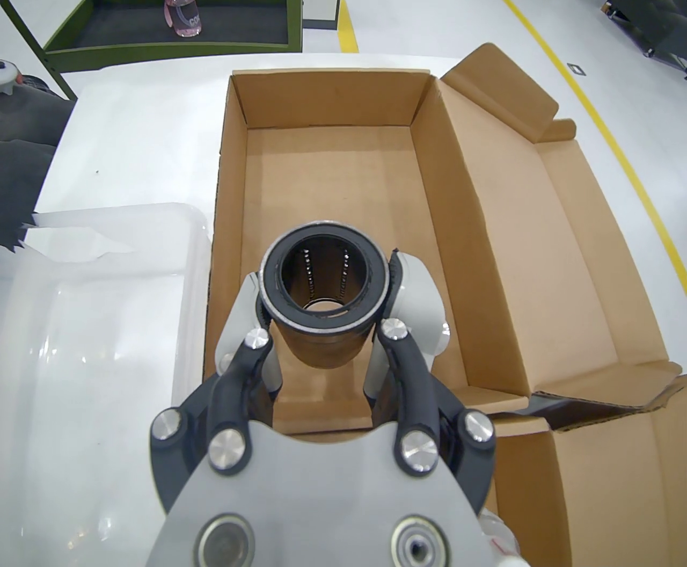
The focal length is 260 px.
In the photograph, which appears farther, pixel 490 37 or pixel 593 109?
pixel 490 37

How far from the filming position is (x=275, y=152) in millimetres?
297

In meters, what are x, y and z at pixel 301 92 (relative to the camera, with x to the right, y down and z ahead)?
(-0.037, -0.195, 0.270)

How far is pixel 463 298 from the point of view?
0.752 ft

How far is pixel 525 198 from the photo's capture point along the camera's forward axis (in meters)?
0.26

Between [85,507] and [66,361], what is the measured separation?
0.12 metres

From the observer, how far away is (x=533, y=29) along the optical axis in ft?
5.25

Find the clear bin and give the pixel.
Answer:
[97,321]

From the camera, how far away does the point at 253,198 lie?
0.28m

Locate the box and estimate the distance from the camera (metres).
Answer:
[333,171], 0.292 metres

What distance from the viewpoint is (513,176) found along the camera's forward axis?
0.26 m

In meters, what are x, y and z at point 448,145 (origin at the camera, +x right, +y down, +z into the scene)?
(0.110, -0.124, 0.245)

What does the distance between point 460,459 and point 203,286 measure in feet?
0.52

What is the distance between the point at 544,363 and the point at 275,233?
0.25 m

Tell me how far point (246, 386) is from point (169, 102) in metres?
0.41

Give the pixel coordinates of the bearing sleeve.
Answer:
[324,284]

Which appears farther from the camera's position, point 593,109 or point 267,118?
point 593,109

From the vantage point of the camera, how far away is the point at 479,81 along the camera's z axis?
0.27 metres

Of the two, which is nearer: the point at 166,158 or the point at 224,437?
the point at 224,437

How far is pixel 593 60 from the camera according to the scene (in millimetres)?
1561
